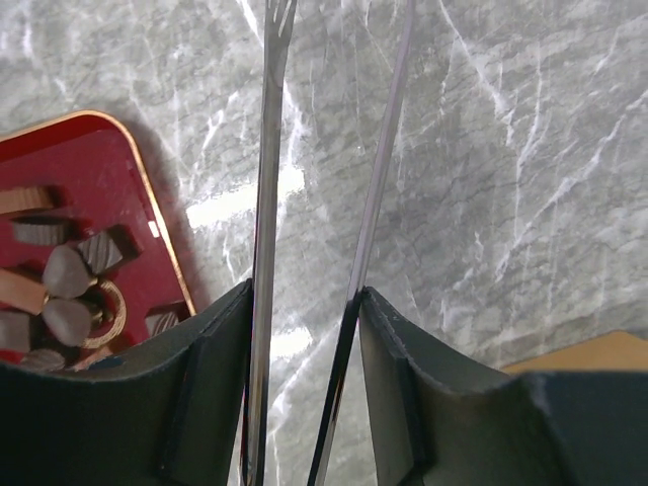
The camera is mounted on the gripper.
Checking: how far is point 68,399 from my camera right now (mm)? 44 mm from the camera.
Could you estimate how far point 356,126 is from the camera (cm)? Looks like 25 cm.
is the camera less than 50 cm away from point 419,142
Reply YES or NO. YES
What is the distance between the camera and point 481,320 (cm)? It's 27 cm away.
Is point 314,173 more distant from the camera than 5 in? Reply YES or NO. YES
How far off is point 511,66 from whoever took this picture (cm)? Estimated at 25 cm.
